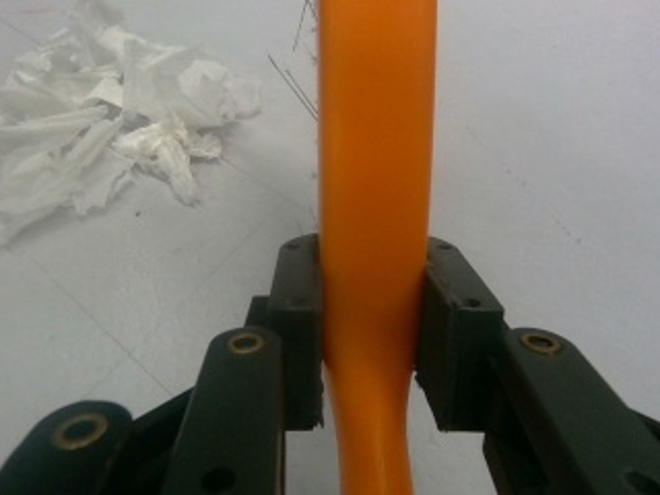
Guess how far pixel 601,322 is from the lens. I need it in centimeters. 16.7 centimeters
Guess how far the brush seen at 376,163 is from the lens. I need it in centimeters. 8.4 centimeters
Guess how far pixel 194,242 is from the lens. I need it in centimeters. 19.4 centimeters
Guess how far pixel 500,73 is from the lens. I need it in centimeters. 24.2 centimeters
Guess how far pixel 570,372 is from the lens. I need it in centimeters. 6.5 centimeters
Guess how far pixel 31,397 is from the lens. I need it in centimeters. 16.2 centimeters
